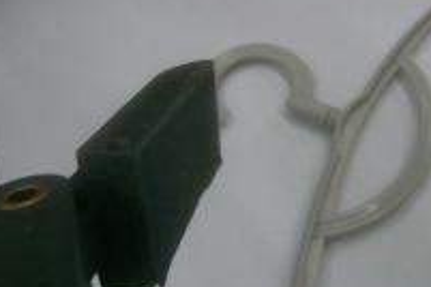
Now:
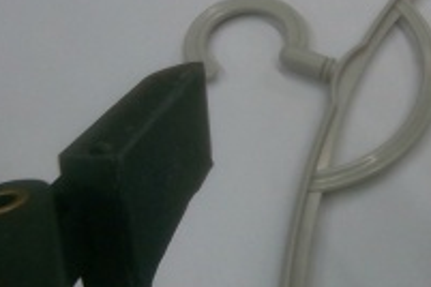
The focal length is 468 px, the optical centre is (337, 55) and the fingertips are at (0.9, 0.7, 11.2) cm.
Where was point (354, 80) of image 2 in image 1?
[356, 130]
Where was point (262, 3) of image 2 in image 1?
[270, 51]
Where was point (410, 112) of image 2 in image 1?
[407, 162]
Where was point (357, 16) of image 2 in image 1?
[358, 66]
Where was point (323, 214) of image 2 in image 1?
[325, 261]
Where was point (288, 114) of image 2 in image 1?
[293, 162]
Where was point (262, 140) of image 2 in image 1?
[269, 186]
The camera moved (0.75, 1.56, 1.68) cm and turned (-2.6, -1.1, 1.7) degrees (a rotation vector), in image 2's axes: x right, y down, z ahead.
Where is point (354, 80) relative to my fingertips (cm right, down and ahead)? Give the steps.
Match in image 1: (356, 130)
Lens distortion: small
Without the rotation = (356, 130) rotated by (2.6, 1.1, -1.7) degrees = (367, 108)
Disparity in y = 108 - 80 = 28 px
Pixels from centre = 108 - 55 = 53 px
Depth = (focal length · move down - pixels from centre · move ahead) / disparity = (468 · 1.56 - 53 · 1.68) / 28 = (730.08 - 89.04) / 28 = 641.04 / 28 = 22.9 cm
Right of the camera = (x - centre x) · depth / focal length = (354 - 337) · 22.9 / 468 = 0.8 cm
Down from the camera = (y - centre y) · depth / focal length = (80 - 55) · 22.9 / 468 = 1.2 cm
Offset = (right, down, depth) - fingertips = (0.8, 1.2, 22.9) - (0.9, 0.7, 11.2) = (-0.1, 0.5, 11.7) cm
Between the fingers? no
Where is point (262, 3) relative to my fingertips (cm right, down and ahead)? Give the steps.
Match in image 1: (270, 51)
Lens distortion: small
Without the rotation = (270, 51) rotated by (2.6, 1.1, -1.7) degrees = (279, 32)
Disparity in y = 32 - 3 = 29 px
Pixels from centre = 32 - 55 = -23 px
Depth = (focal length · move down - pixels from centre · move ahead) / disparity = (468 · 1.56 - (-23) · 1.68) / 29 = (730.08 - (-38.64)) / 29 = 768.72 / 29 = 26.5 cm
Right of the camera = (x - centre x) · depth / focal length = (262 - 337) · 26.5 / 468 = -4.2 cm
Down from the camera = (y - centre y) · depth / focal length = (3 - 55) · 26.5 / 468 = -2.9 cm
Offset = (right, down, depth) - fingertips = (-4.2, -2.9, 26.5) - (0.9, 0.7, 11.2) = (-5.1, -3.6, 15.3) cm
Between the fingers? no
